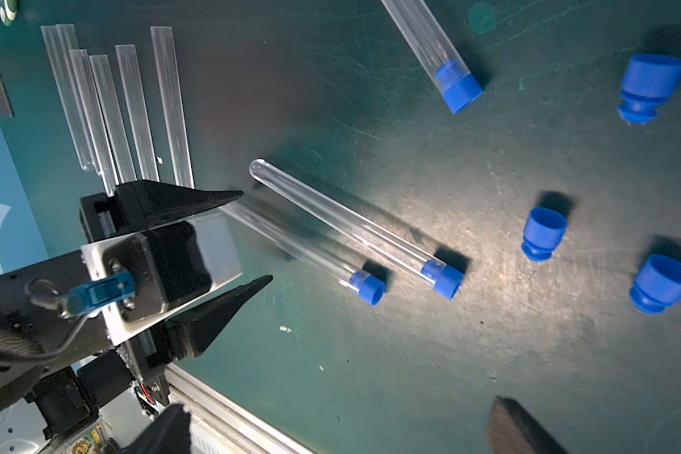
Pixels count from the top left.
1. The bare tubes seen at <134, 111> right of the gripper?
no
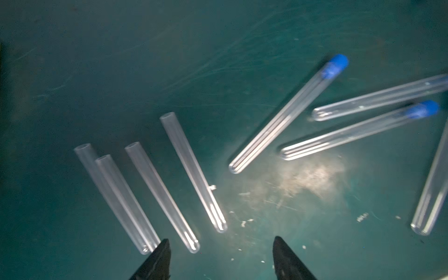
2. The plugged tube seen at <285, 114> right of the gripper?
yes
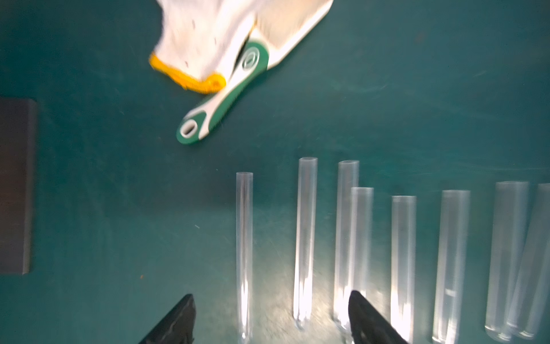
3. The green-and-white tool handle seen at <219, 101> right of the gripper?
no
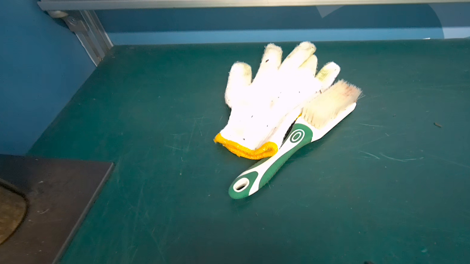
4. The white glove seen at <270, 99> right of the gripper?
yes
